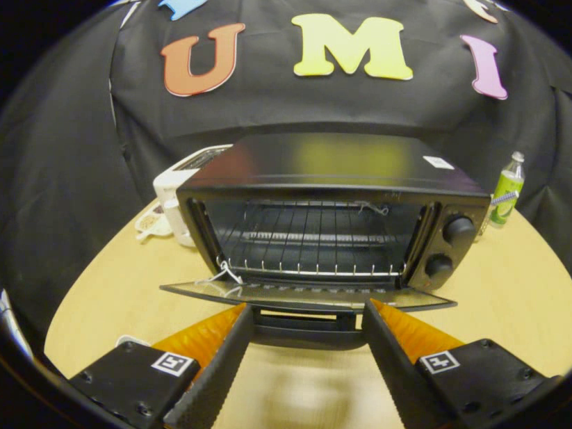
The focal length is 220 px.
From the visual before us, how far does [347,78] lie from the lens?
0.513 meters

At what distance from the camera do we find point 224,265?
0.288m

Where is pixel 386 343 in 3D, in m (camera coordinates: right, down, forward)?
(0.050, 0.076, 0.088)

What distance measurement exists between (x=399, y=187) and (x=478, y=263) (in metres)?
0.314

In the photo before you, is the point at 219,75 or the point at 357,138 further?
the point at 219,75

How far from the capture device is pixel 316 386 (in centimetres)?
17.8

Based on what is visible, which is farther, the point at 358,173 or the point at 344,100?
the point at 344,100

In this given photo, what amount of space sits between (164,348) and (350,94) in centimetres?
70.3

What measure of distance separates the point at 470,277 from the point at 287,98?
2.207 feet

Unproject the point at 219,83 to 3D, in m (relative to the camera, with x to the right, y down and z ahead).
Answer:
(-0.221, -0.468, 0.557)

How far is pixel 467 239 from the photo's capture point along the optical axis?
0.179 meters

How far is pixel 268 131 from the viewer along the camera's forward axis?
626mm

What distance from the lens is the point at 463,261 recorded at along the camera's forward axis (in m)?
0.307

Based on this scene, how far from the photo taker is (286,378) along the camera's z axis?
192 mm

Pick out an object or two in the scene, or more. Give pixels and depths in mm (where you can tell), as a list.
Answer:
- wooden table (526, 293)
- white appliance (168, 183): 334 mm
- green-labelled bottle (505, 186)
- black toaster oven (338, 167): 223 mm
- wire rack (310, 245)
- small white dish (151, 222): 504 mm

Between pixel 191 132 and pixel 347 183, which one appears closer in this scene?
pixel 347 183

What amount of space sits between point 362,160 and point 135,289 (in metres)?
0.450

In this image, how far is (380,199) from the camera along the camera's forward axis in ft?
0.595
